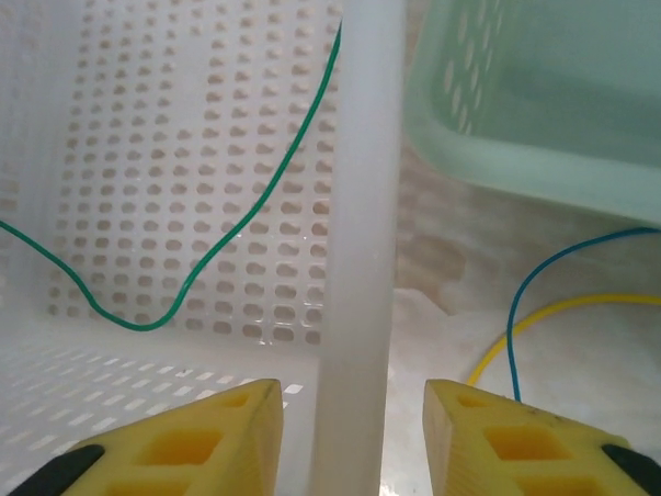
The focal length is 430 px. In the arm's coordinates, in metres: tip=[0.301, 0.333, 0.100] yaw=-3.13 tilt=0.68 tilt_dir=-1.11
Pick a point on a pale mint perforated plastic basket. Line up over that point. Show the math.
Pale mint perforated plastic basket: at (554, 90)
Where the gripper would land: (424, 353)
Error right in the picture ≈ 0.056 m
Error up in the picture ≈ 0.104 m
Picture right, in the arm's axes = (cos(yaw), sin(yaw)) = (cos(-3.13), sin(-3.13)) = (-1.000, -0.012)
Picture up, in the arm's axes = (-sin(yaw), cos(yaw)) = (0.012, -1.000)
Move = error right * picture right + error up * picture up = 0.056 * (-1.000, -0.012) + 0.104 * (0.012, -1.000) = (-0.055, -0.105) m
New position = tip + move = (0.301, 0.333) + (-0.055, -0.105) = (0.246, 0.228) m
Length of the move = sqrt((-0.055)^2 + (-0.105)^2) = 0.119 m
Already lined up (within 0.02 m)? 0.119 >= 0.02, so no
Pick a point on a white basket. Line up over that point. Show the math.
White basket: at (159, 87)
Where the gripper would land: (424, 353)
Error right in the picture ≈ -0.139 m
Error up in the picture ≈ 0.139 m
Picture right, in the arm's axes = (cos(yaw), sin(yaw)) = (cos(-3.13), sin(-3.13)) = (-1.000, -0.012)
Picture up, in the arm's axes = (-sin(yaw), cos(yaw)) = (0.012, -1.000)
Move = error right * picture right + error up * picture up = -0.139 * (-1.000, -0.012) + 0.139 * (0.012, -1.000) = (0.141, -0.137) m
New position = tip + move = (0.301, 0.333) + (0.141, -0.137) = (0.442, 0.196) m
Length of the move = sqrt(0.141^2 + (-0.137)^2) = 0.197 m
Already lined up (within 0.02 m)? 0.197 >= 0.02, so no
